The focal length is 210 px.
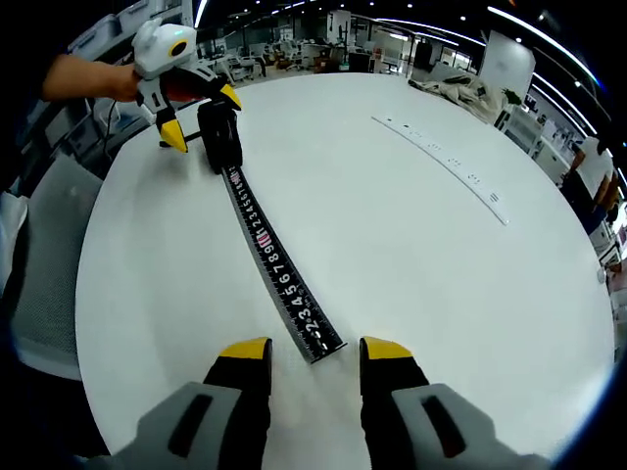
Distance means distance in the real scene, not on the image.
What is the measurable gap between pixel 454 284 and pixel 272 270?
0.160 metres

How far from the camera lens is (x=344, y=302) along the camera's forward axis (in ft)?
0.498

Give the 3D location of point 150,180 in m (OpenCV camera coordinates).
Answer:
(-0.264, -0.097, 0.239)

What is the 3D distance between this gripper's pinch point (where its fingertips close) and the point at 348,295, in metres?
0.041

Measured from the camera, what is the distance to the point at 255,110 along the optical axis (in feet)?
1.169

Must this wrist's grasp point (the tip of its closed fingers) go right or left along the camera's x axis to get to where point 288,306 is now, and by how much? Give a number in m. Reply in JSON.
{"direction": "left", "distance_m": 0.024}

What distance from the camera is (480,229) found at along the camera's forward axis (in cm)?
19.4

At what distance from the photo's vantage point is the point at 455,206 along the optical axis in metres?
0.212

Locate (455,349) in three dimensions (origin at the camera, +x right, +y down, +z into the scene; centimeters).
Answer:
(11.4, 8.8, 12.6)

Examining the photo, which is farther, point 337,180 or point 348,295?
point 337,180

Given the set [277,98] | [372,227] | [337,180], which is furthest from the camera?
[277,98]

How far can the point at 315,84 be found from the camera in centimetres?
47.5

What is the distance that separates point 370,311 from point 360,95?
0.510 meters

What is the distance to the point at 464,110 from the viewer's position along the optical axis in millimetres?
510

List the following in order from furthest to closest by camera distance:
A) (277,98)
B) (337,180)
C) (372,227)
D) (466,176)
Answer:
(277,98)
(466,176)
(337,180)
(372,227)

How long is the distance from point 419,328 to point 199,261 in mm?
196

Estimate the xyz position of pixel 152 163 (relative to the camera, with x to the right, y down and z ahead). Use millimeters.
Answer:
(-302, -145, 270)

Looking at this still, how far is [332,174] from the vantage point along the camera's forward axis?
0.758ft

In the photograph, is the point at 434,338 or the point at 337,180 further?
the point at 337,180

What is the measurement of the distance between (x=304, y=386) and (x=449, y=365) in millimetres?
115

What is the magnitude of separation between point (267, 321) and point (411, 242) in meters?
0.144

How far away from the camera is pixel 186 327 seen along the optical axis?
134 millimetres

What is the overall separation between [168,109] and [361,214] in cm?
27.0

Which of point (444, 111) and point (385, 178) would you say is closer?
point (385, 178)

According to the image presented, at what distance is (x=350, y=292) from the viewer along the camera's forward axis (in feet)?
0.512

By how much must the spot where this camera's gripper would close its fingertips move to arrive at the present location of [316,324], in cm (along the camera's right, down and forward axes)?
(-0.4, -0.8, 0.2)

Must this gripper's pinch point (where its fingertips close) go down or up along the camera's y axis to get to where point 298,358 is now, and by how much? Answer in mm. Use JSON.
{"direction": "down", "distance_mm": 20}
